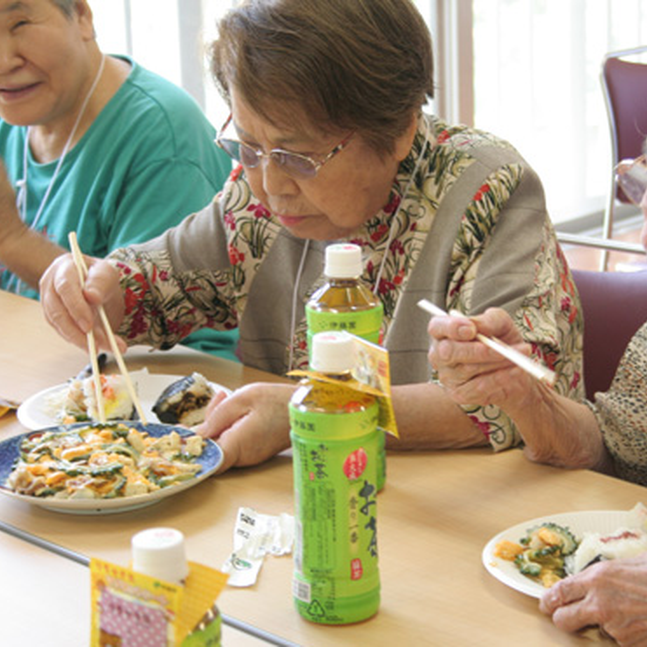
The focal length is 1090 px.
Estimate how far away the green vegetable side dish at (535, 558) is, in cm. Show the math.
Edges: (497, 542), (566, 575)
Physical span ≈ 8.8 cm
Apparent span = √((566 − 497)² + (575 − 542)²) = 76 px
Depth = focal length × physical span ÷ apparent span = 1090 × 8.8 ÷ 76 = 126.2 cm
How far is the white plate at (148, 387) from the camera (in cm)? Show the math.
Edges: (19, 405), (230, 391)
Physical span ≈ 34.3 cm
Apparent span = √((230 − 19)² + (405 − 391)²) = 211 px
Depth = focal length × physical span ÷ apparent span = 1090 × 34.3 ÷ 211 = 177.2 cm
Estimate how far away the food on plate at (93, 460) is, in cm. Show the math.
Edges: (12, 463), (200, 463)
Physical span ≈ 24.9 cm
Apparent span = 200 − 12 = 188 px
Depth = focal length × physical span ÷ apparent span = 1090 × 24.9 ÷ 188 = 144.4 cm
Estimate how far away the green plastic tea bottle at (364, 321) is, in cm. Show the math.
Edges: (332, 244), (380, 492)
Physical span ≈ 31.4 cm
Apparent span = √((380 − 332)² + (492 − 244)²) = 253 px
Depth = focal length × physical span ÷ apparent span = 1090 × 31.4 ÷ 253 = 135.3 cm
